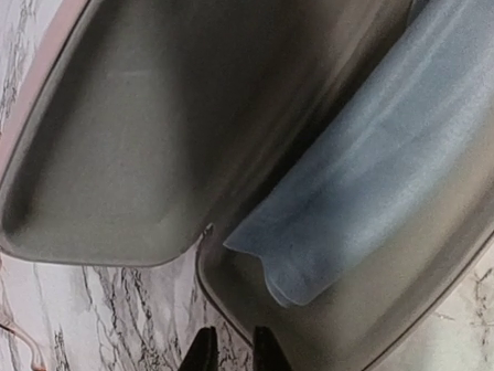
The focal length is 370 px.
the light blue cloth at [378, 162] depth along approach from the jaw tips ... 2.5 cm.
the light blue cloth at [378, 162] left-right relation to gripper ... Right.
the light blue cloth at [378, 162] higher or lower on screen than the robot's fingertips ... Higher.
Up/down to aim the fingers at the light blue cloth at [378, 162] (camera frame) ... Up.
